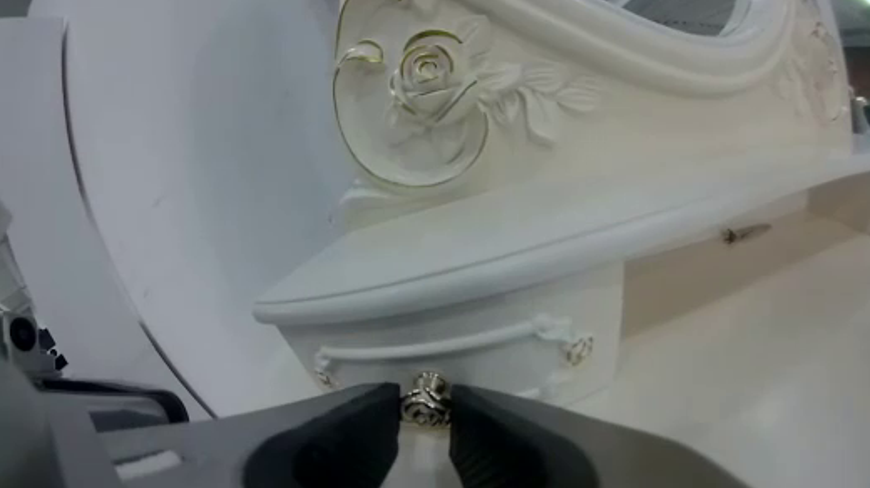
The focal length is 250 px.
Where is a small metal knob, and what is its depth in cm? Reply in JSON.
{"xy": [425, 398], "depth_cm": 8.5}
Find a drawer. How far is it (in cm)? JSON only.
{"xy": [452, 343], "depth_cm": 8.8}
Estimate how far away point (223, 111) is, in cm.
23.1
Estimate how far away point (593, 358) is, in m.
0.09
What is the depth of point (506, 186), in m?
0.19
